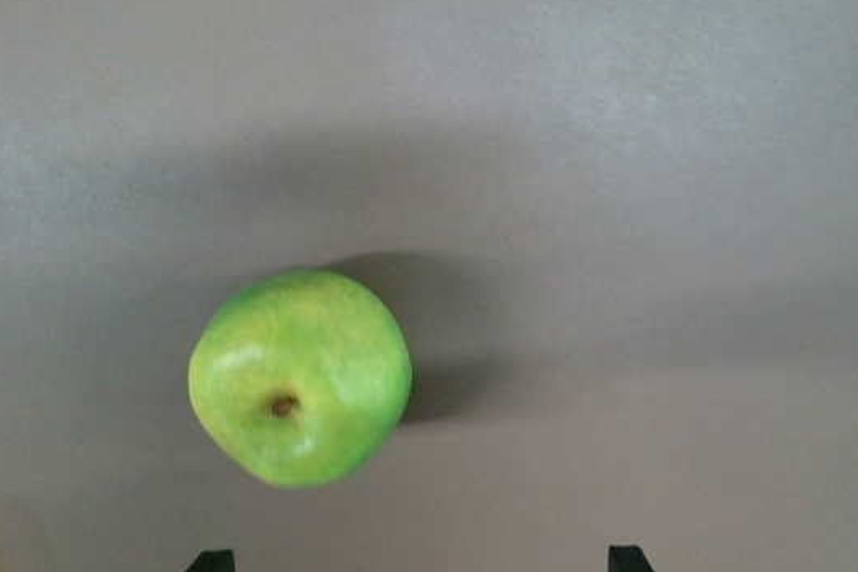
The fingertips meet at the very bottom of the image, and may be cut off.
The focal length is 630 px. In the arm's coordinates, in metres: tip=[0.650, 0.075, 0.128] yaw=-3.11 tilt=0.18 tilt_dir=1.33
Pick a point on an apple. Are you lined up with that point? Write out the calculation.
Apple: pixel (300, 377)
Going straight down, the gripper lands at: (451, 378)
Gap right in the picture ≈ -0.049 m
Gap up in the picture ≈ 0.026 m
Picture right, in the arm's axes = (cos(yaw), sin(yaw)) = (cos(-3.11), sin(-3.11)) = (-1.000, -0.032)
Picture up, in the arm's axes = (-sin(yaw), cos(yaw)) = (0.032, -1.000)
Move = gap right * picture right + gap up * picture up = -0.049 * (-1.000, -0.032) + 0.026 * (0.032, -1.000) = (0.050, -0.024) m
Goal = tip + move = (0.650, 0.075) + (0.050, -0.024) = (0.700, 0.051) m
Length of the move = sqrt(0.050^2 + (-0.024)^2) = 0.055 m
Lined up (within 0.02 m)? 0.055 >= 0.02, so no
